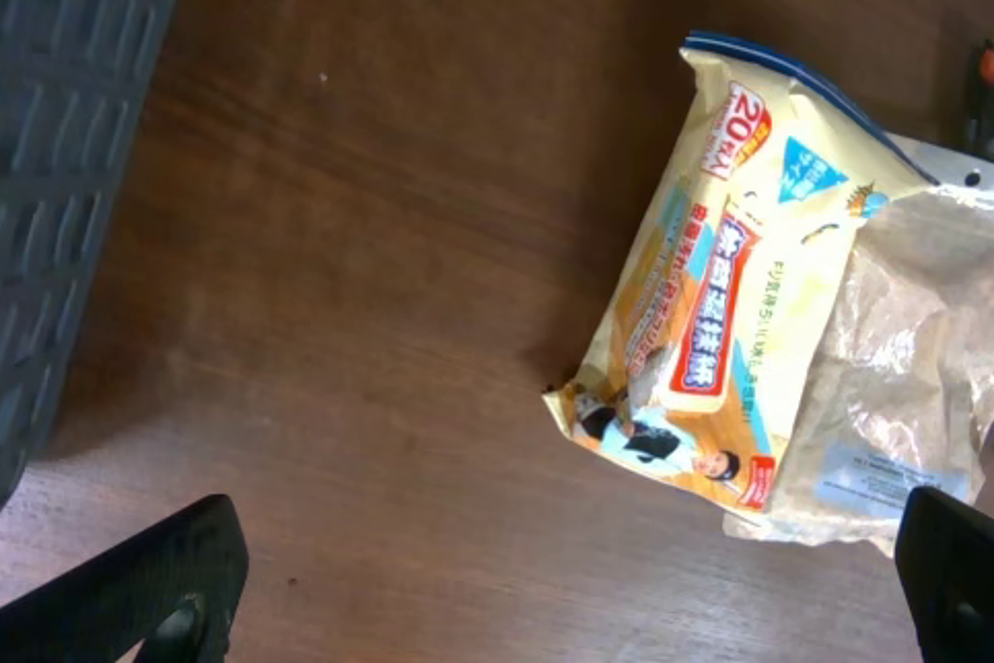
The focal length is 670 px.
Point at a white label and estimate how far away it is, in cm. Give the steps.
Position in the image: (869, 480)
Endpoints: (884, 517), (899, 461)
Size in pixels = √((899 - 884)² + (517 - 461)²) = 58 px
Real size ≈ 3.1 cm
Distance from the camera = focal length × real size / size in pixels = 670 × 3.1 / 58 = 35.8 cm
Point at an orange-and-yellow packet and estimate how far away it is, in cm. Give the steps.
Position in the image: (678, 404)
Endpoints: (659, 480), (820, 79)
Size in pixels = √((820 - 659)² + (480 - 79)²) = 432 px
Real size ≈ 19.5 cm
Distance from the camera = focal length × real size / size in pixels = 670 × 19.5 / 432 = 30.2 cm
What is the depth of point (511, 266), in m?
0.33
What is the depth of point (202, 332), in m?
0.32
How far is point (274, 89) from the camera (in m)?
0.30
